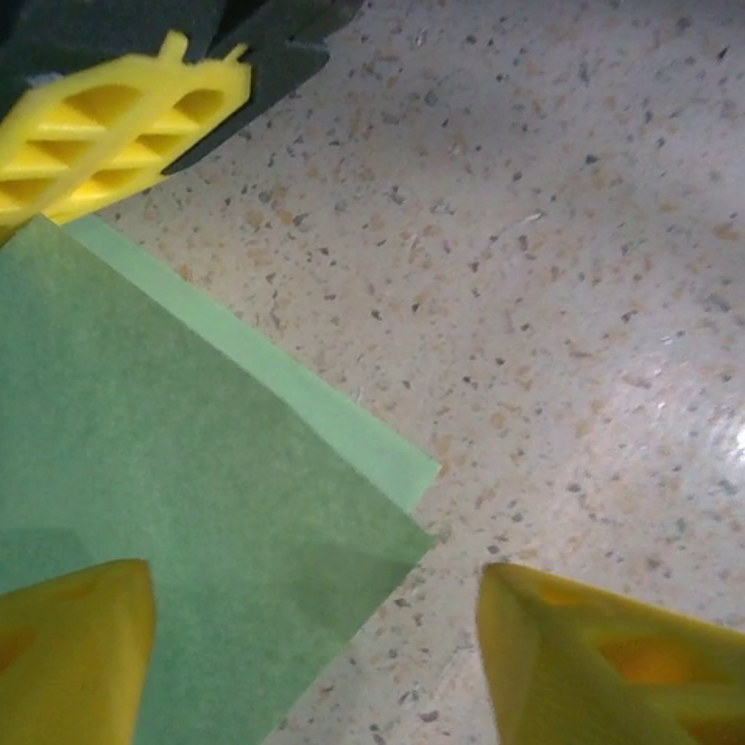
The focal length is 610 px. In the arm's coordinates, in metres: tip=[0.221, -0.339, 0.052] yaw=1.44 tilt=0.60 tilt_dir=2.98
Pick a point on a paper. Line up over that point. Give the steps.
Paper: at (19, 424)
Going straight down, the gripper lands at: (311, 560)
Error right in the picture ≈ -0.061 m
Error up in the picture ≈ 0.027 m
Picture right, in the arm's axes = (cos(yaw), sin(yaw)) = (cos(1.44), sin(1.44)) = (0.130, 0.991)
Picture up, in the arm's axes = (-sin(yaw), cos(yaw)) = (-0.991, 0.130)
Move = error right · picture right + error up · picture up = -0.061 · (0.130, 0.991) + 0.027 · (-0.991, 0.130) = (-0.035, -0.057) m
New position = tip + move = (0.221, -0.339) + (-0.035, -0.057) = (0.186, -0.396) m
Distance to move = √((-0.035)² + (-0.057)²) = 0.067 m
Lined up already (within 0.02 m)? 0.067 ≥ 0.02, so no
